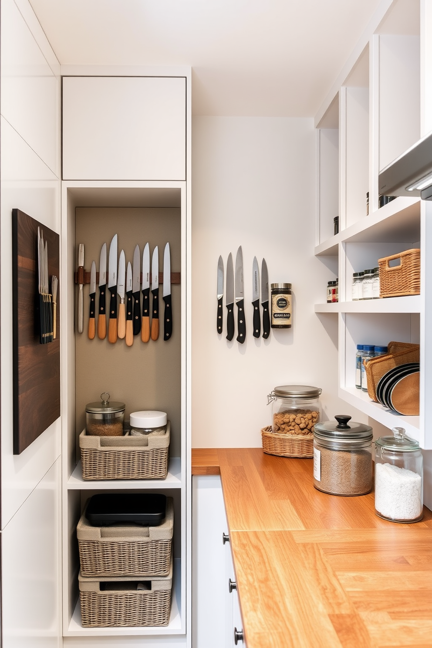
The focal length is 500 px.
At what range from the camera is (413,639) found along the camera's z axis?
3.29 ft

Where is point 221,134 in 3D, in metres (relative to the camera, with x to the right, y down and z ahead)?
(0.03, -0.92, 2.43)

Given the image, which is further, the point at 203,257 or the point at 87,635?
the point at 203,257

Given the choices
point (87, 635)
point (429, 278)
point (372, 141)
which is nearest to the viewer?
point (429, 278)

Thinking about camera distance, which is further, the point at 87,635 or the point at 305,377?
the point at 305,377

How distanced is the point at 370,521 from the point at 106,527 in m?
1.05

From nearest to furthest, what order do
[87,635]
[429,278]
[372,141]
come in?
1. [429,278]
2. [372,141]
3. [87,635]

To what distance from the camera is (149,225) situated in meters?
2.36

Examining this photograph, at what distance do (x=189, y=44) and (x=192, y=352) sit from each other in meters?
1.30

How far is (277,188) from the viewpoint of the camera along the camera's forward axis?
245 centimetres

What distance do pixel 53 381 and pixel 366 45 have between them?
1588mm

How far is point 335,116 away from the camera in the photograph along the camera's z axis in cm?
228

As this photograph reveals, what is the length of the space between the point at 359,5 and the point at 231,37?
439 mm

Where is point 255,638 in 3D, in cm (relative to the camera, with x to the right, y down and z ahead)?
(8, 63, 101)

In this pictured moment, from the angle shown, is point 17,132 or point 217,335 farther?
point 217,335

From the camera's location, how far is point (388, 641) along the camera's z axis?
3.27 ft

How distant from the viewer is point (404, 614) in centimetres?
109

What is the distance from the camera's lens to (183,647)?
203cm

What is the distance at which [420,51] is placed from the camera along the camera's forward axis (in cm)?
141

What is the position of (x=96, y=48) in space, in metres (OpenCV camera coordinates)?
(-0.44, -1.01, 1.83)

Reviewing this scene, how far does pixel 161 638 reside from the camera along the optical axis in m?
2.03

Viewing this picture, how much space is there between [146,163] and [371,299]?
1.00m

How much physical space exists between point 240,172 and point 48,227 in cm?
105
